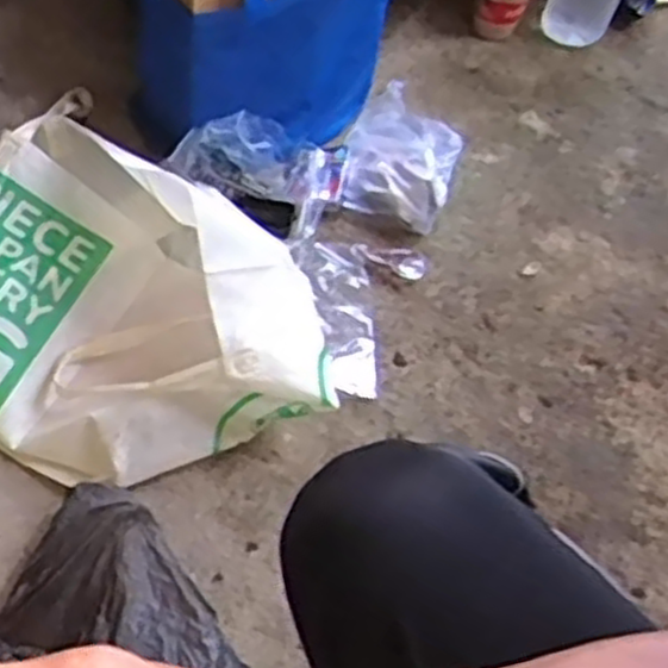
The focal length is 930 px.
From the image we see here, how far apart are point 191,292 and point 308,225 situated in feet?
0.50

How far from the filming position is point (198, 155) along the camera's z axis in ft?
3.36

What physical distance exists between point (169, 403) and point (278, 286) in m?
0.15

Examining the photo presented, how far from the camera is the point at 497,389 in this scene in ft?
3.19

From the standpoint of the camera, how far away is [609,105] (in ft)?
4.17

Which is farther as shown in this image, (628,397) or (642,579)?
(628,397)

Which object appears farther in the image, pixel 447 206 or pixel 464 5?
pixel 464 5

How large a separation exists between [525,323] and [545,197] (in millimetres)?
195

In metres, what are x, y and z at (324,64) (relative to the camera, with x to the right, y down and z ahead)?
(-0.012, -0.304, 1.045)

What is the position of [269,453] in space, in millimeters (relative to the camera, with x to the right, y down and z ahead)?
(-63, 113, 894)

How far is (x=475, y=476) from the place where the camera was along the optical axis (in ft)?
1.47

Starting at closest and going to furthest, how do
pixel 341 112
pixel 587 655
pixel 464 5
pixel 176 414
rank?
1. pixel 587 655
2. pixel 176 414
3. pixel 341 112
4. pixel 464 5

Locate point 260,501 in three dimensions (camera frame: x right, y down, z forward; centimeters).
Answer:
(-6.9, 15.3, 85.8)

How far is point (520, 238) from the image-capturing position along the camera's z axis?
110.3cm

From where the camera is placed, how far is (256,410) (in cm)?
83.4

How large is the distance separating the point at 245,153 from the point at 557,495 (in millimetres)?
479

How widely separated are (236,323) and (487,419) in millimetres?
284

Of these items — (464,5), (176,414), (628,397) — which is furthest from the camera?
(464,5)

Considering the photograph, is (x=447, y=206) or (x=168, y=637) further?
(x=447, y=206)

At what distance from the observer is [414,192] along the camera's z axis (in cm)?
105.0

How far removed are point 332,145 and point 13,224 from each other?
411 millimetres

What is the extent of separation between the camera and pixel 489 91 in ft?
4.07

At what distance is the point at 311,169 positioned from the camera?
1.06m
